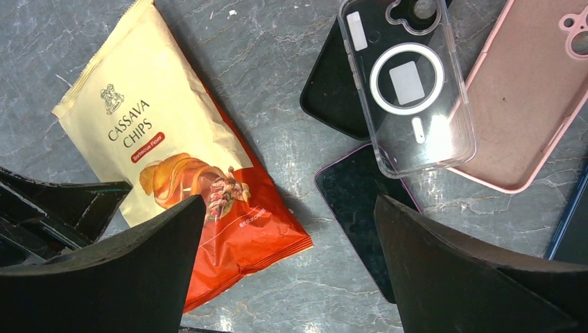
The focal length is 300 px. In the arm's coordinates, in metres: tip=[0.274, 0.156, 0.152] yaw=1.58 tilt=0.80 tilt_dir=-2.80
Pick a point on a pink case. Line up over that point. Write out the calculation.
Pink case: at (523, 104)
Spot straight below the gripper: (336, 166)
Gap right in the image: about 0.144 m
Gap up in the image: about 0.054 m
Image right, in the arm's axes = (cos(yaw), sin(yaw)) = (cos(1.58), sin(1.58)) = (-0.009, 1.000)
Image up, in the arm's axes = (-sin(yaw), cos(yaw)) = (-1.000, -0.009)
Move = gap right * image right + gap up * image up = 0.144 * (-0.009, 1.000) + 0.054 * (-1.000, -0.009) = (-0.055, 0.144) m
Target = tip + move = (0.274, 0.156) + (-0.055, 0.144) = (0.219, 0.300) m
Distance to move = sqrt((-0.055)^2 + 0.144^2) = 0.154 m
Lined up to begin with (within 0.02 m)? 0.154 >= 0.02, so no
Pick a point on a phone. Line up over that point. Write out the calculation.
Phone: at (357, 208)
Spot straight below the gripper: (336, 166)
Gap right in the image: about 0.020 m
Gap up in the image: about -0.038 m
Image right, in the arm's axes = (cos(yaw), sin(yaw)) = (cos(1.58), sin(1.58)) = (-0.009, 1.000)
Image up, in the arm's axes = (-sin(yaw), cos(yaw)) = (-1.000, -0.009)
Move = gap right * image right + gap up * image up = 0.020 * (-0.009, 1.000) + (-0.038) * (-1.000, -0.009) = (0.038, 0.020) m
Target = tip + move = (0.274, 0.156) + (0.038, 0.020) = (0.312, 0.176) m
Distance to move = sqrt(0.038^2 + 0.020^2) = 0.043 m
Lined up to begin with (within 0.02 m)? 0.043 >= 0.02, so no
